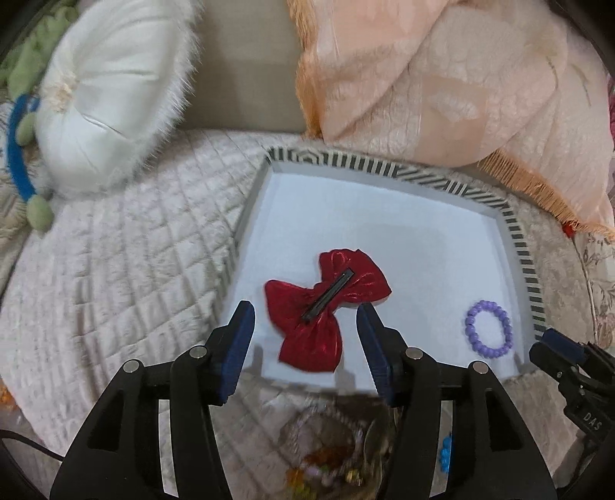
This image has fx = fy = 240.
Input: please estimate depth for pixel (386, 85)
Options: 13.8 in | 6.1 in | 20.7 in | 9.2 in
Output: 9.2 in
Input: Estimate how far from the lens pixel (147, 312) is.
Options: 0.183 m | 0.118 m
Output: 0.183 m
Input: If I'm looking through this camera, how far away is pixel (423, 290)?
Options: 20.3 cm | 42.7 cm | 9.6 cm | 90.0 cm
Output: 20.3 cm
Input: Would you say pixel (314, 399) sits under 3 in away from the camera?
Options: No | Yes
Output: No
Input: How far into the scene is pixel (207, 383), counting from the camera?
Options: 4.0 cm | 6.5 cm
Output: 6.5 cm
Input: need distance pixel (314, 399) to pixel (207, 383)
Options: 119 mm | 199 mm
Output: 119 mm
